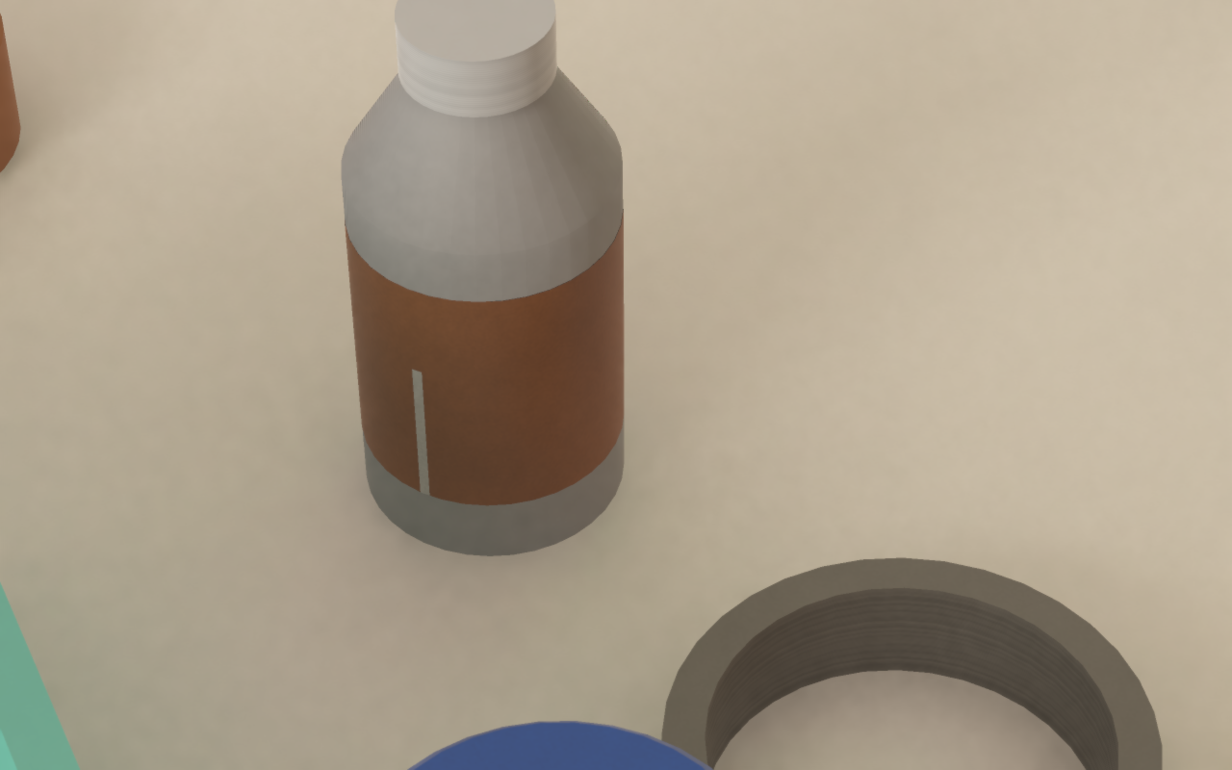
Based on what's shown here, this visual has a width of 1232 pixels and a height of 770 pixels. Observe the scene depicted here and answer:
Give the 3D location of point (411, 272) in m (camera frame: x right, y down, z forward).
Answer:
(-0.039, -0.021, 0.598)

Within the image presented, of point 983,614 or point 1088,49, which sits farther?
point 1088,49

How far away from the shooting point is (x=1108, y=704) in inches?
23.06

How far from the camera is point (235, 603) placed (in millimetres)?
638

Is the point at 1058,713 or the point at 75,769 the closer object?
the point at 75,769

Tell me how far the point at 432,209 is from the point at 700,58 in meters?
0.19

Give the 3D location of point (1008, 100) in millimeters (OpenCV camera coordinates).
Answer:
(94, -68, 754)

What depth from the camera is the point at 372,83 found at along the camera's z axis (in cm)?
76.0

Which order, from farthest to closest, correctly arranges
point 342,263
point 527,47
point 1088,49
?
point 1088,49, point 342,263, point 527,47

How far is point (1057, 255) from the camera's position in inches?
28.09

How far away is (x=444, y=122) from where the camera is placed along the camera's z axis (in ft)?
1.92

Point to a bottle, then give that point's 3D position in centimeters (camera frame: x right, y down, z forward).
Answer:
(486,283), at (-2.4, -1.9, 59.5)

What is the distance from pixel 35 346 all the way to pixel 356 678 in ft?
0.41

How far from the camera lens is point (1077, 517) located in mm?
654

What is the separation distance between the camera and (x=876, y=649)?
0.62 m

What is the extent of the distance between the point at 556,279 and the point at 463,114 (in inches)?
1.52

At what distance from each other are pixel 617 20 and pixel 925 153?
3.50 inches

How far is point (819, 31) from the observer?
2.540 feet
